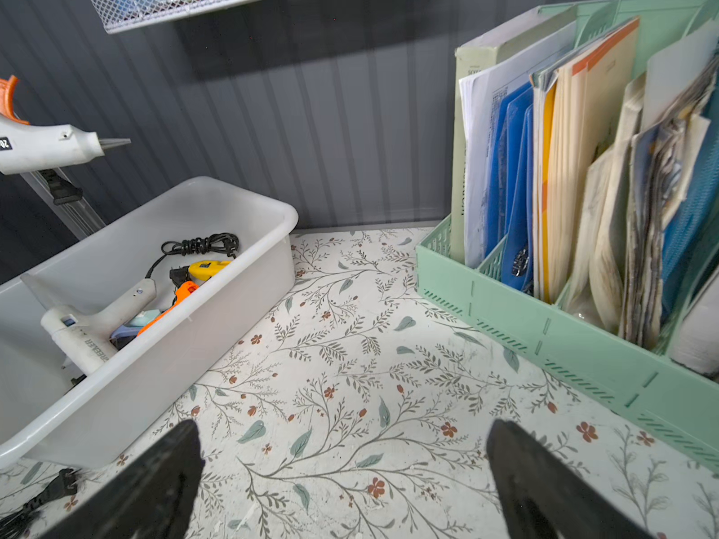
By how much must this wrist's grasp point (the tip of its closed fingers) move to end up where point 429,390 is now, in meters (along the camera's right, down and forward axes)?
(0.083, 0.082, 0.260)

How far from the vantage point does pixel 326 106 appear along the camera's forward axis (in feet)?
1.662

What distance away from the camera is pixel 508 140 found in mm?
315

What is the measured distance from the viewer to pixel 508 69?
0.299 metres

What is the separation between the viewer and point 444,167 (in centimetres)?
54.7

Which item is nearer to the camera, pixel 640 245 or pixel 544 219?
pixel 640 245

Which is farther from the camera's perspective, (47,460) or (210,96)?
(210,96)

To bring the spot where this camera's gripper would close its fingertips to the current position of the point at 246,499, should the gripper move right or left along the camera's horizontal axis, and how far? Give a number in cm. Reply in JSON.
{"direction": "left", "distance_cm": 11.2}

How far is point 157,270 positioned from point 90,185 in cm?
31.7

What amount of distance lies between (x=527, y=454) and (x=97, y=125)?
0.820m

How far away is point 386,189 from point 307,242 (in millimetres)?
183

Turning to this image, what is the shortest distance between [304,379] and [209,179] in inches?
16.34

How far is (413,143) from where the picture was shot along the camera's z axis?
0.528m

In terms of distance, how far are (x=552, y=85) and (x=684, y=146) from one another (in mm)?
102

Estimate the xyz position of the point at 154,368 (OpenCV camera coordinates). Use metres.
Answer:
(-0.236, 0.106, 0.341)

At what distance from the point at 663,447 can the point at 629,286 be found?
14.1 cm

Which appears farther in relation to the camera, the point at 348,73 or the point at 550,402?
the point at 348,73

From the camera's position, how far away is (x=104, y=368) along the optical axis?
0.291 meters

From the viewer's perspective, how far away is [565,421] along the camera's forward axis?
0.313 metres

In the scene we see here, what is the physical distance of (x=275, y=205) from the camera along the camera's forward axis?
18.19 inches

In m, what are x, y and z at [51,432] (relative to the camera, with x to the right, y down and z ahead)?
(-0.289, 0.143, 0.276)

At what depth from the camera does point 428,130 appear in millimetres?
510

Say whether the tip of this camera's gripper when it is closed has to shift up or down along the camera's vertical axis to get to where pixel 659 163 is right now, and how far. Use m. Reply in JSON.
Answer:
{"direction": "up", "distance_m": 0.121}

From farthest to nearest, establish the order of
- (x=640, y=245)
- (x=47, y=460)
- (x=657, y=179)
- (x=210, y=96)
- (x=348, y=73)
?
(x=210, y=96)
(x=348, y=73)
(x=47, y=460)
(x=640, y=245)
(x=657, y=179)

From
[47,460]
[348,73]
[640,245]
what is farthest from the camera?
[348,73]

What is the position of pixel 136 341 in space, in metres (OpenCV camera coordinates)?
(-0.237, 0.071, 0.314)

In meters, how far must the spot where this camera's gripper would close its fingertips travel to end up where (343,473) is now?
0.259
